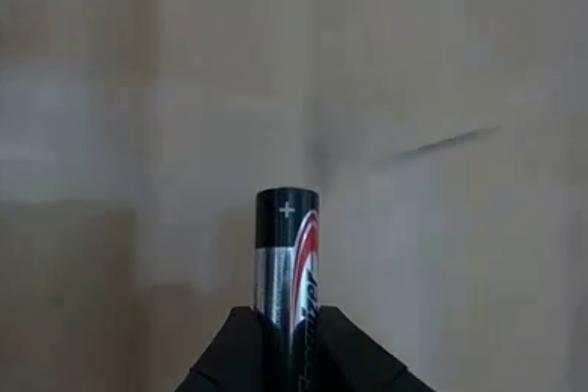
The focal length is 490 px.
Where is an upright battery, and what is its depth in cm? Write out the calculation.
Location: (287, 295)
Edge pixels: (253, 304), (318, 306)
Size in the image = √((318 − 253)² + (306 − 304)²) = 65 px
True size ≈ 1.3 cm
Distance from the camera = focal length × true size / size in the image = 490 × 1.3 / 65 = 9.8 cm
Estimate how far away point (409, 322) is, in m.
0.14
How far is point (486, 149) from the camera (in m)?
0.15
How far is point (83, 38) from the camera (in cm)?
12.8
